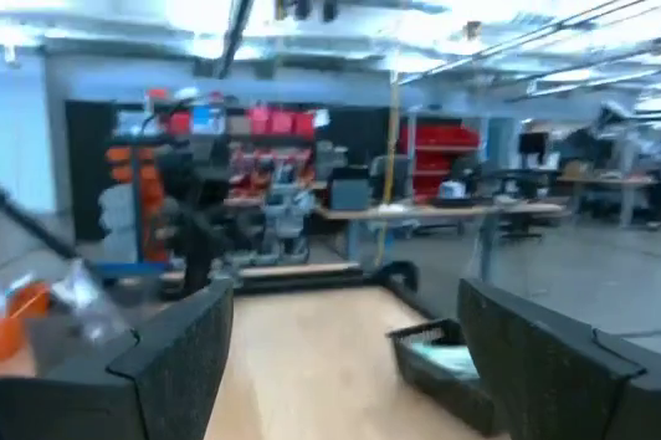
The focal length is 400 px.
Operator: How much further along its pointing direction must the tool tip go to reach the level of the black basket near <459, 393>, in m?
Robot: The black basket near <459, 393>: 0.212 m.
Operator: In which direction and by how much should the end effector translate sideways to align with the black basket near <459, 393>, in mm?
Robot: Should be 138 mm right.
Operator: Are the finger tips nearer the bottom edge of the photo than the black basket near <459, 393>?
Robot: No.
